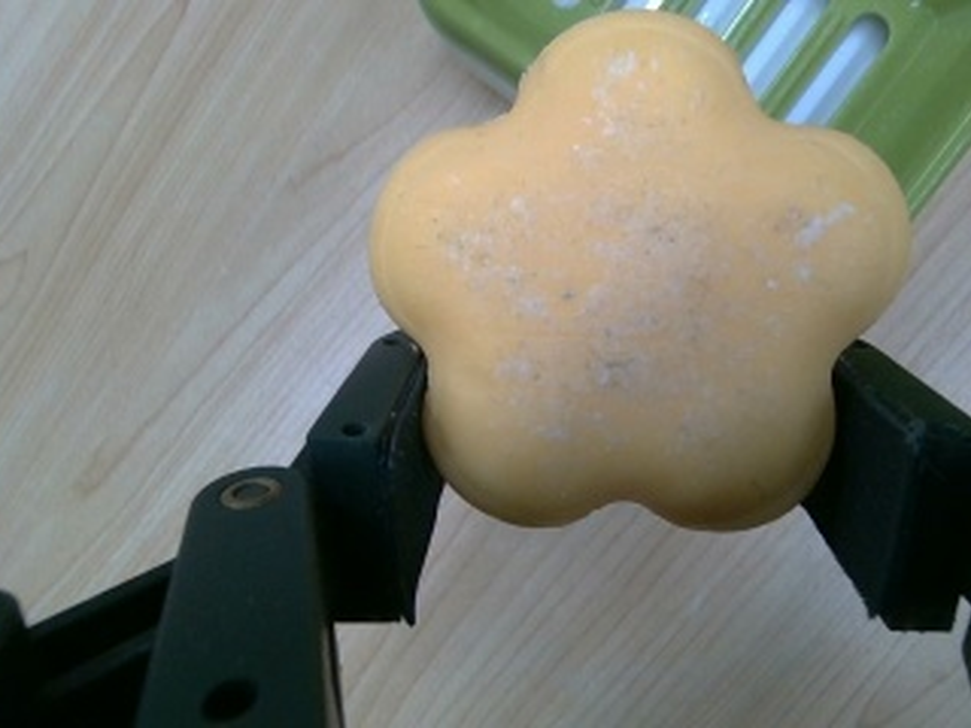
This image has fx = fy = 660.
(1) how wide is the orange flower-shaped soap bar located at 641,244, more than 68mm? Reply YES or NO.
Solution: NO
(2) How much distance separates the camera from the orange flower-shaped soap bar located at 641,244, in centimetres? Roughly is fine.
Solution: 6cm
